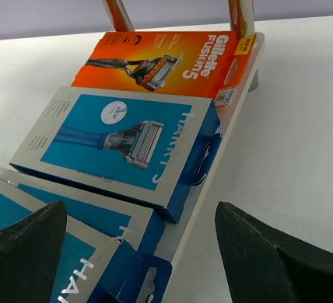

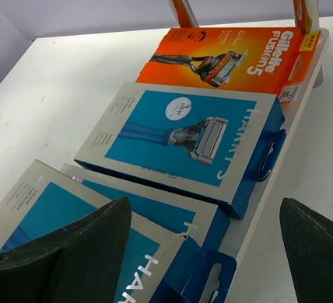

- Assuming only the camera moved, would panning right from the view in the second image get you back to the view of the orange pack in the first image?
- Yes.
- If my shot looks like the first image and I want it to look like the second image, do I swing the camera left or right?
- Left.
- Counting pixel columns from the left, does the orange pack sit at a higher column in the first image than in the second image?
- No.
